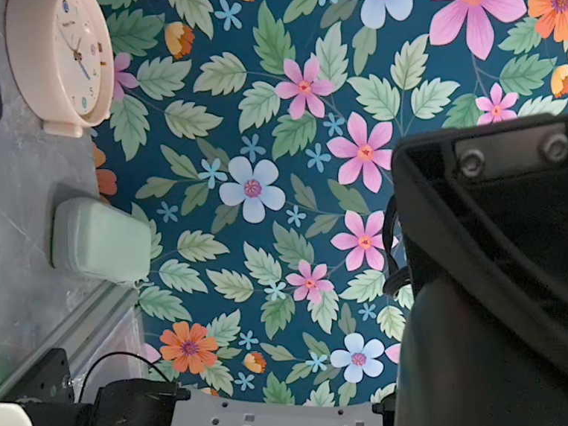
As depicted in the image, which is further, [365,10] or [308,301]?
[308,301]

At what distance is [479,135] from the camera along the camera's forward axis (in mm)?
121

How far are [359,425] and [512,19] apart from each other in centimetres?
51.9

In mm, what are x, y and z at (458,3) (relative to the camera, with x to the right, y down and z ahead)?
(228, -250, 649)

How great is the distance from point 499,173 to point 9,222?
50.5cm

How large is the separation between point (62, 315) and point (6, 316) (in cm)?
9.8

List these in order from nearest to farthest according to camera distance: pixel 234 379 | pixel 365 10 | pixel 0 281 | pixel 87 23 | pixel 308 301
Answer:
1. pixel 0 281
2. pixel 87 23
3. pixel 365 10
4. pixel 308 301
5. pixel 234 379

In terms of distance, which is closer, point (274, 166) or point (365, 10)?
point (365, 10)

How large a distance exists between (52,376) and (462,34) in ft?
1.991

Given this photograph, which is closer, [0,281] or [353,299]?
[0,281]

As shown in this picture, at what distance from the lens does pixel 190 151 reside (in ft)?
2.447

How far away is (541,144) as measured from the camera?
0.369ft

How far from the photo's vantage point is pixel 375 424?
18.24 inches

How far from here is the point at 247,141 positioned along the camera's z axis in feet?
2.401

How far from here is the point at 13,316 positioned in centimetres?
52.9

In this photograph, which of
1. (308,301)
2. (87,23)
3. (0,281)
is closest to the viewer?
(0,281)

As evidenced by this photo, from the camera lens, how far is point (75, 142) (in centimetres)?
64.9

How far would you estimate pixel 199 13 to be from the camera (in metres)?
0.698

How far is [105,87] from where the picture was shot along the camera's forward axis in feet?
2.087

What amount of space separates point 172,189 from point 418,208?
0.670 meters

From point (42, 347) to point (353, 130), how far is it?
0.435 meters

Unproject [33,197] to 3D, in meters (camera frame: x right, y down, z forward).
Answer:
(-0.231, -0.007, 0.566)

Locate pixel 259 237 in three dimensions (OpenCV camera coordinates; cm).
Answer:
(-2.9, 3.7, 76.6)
